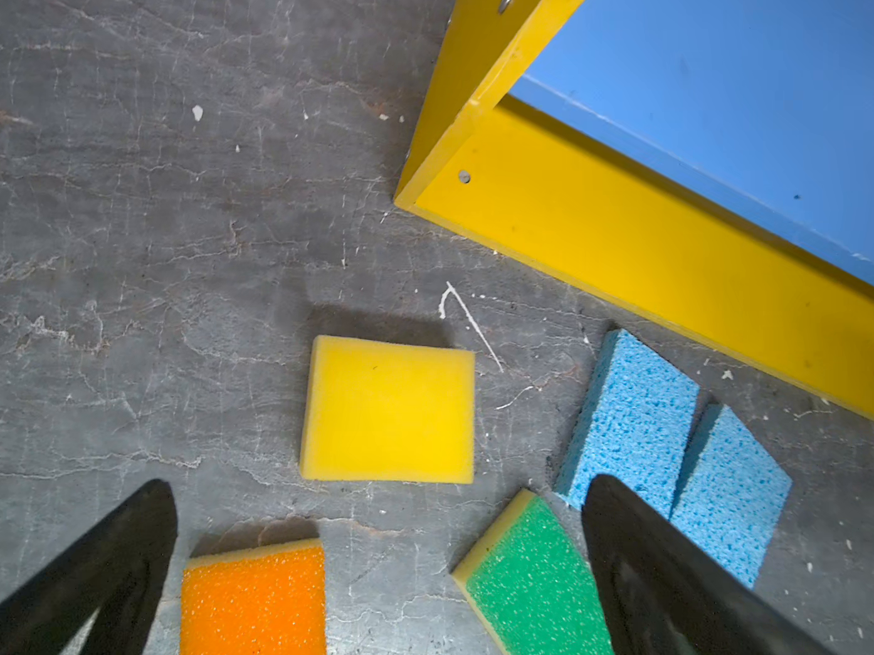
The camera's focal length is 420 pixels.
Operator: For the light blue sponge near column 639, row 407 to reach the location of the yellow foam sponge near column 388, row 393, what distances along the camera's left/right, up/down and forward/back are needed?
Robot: 0.180 metres left, 0.026 metres up, 0.060 metres back
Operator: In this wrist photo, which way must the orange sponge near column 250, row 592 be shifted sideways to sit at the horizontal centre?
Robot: right
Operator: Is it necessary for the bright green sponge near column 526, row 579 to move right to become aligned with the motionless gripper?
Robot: no
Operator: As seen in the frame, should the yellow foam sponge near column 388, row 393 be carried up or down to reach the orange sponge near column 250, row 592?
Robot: down
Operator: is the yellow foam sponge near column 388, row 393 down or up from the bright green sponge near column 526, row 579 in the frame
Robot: up
